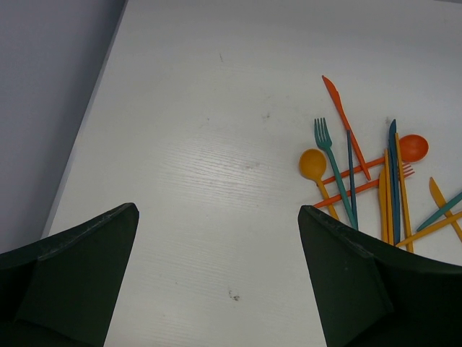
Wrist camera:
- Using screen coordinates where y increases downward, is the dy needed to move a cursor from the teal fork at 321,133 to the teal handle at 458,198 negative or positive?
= positive
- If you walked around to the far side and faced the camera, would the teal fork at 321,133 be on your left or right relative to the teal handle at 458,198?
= right
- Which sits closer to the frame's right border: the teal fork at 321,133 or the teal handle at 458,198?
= the teal handle
